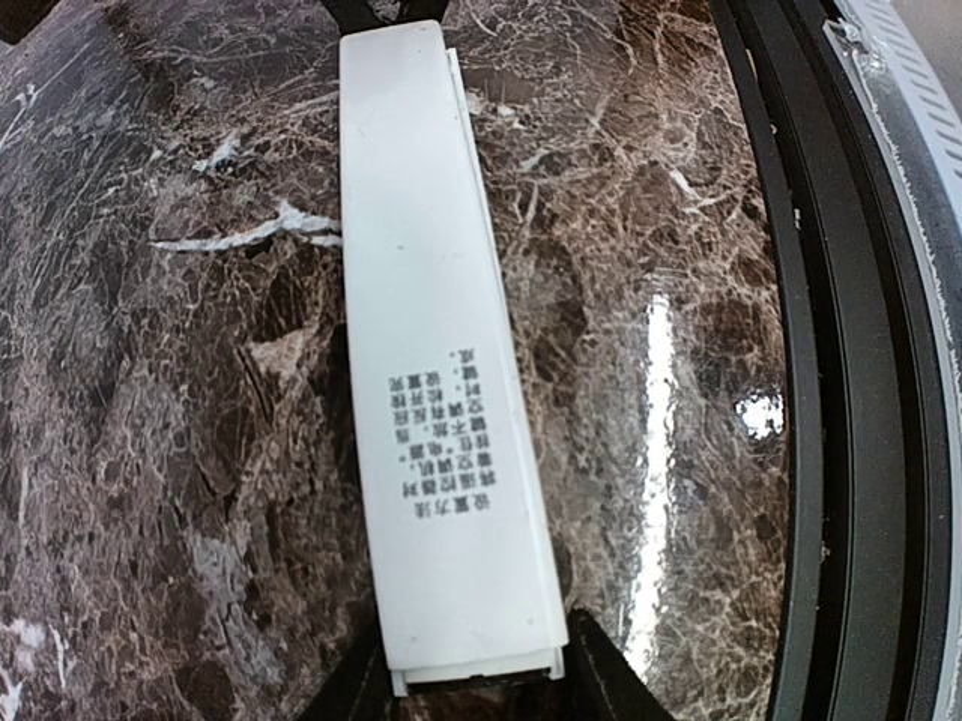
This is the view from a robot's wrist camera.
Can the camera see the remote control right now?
yep
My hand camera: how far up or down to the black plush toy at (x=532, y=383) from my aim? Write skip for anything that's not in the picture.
skip
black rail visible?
yep
